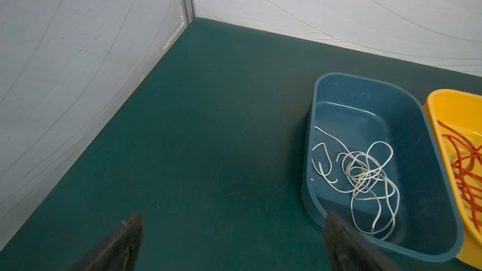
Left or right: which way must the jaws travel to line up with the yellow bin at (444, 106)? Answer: The answer is right.
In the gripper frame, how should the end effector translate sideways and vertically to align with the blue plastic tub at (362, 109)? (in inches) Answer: Move 9.9 in to the right and 2.1 in down.
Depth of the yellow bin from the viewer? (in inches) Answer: Somewhere near 12.5 in.
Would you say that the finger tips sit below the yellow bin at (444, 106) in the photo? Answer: Yes.
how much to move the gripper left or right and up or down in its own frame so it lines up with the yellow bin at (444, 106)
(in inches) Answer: Aligning the claw with the yellow bin at (444, 106) in the gripper's frame takes 14.7 in to the right and 1.4 in down.
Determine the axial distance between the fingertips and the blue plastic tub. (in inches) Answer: Estimated 10.1 in.
